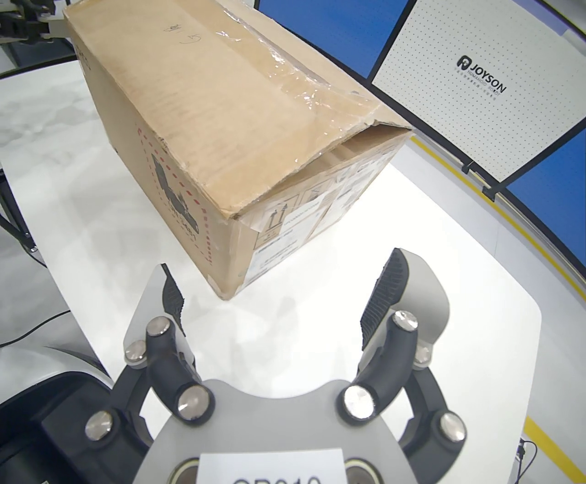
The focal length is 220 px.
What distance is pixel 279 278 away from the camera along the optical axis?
0.291 m

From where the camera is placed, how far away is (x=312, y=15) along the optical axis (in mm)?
1822

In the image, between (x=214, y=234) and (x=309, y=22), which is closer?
(x=214, y=234)

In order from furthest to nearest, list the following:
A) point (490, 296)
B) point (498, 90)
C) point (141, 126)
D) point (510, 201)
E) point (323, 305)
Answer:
point (510, 201) → point (498, 90) → point (490, 296) → point (323, 305) → point (141, 126)

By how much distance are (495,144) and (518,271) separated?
3.346 ft

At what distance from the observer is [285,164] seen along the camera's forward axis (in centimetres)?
13.3

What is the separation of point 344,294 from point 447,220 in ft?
1.044

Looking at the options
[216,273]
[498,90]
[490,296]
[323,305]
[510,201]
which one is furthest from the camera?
[510,201]

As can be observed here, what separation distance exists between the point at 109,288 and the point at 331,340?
0.257 m

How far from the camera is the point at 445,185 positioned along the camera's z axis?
5.230ft

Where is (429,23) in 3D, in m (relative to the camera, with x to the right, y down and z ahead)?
(1.102, -1.668, 1.426)

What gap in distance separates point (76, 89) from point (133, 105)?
0.390 m

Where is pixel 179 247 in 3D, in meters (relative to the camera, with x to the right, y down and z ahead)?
(-0.128, 0.002, 0.276)

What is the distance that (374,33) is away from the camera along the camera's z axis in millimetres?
1663

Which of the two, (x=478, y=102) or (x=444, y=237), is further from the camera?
(x=478, y=102)

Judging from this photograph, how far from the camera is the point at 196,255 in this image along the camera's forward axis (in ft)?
0.782

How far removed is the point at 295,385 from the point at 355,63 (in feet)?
8.386

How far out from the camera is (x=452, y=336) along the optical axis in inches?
12.46

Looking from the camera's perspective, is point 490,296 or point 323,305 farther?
point 490,296

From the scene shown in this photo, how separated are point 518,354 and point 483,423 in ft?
0.496

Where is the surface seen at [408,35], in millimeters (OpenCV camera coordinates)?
(994, -1666, 1549)

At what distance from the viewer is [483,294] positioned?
1.231 feet

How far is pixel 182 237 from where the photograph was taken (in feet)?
0.808
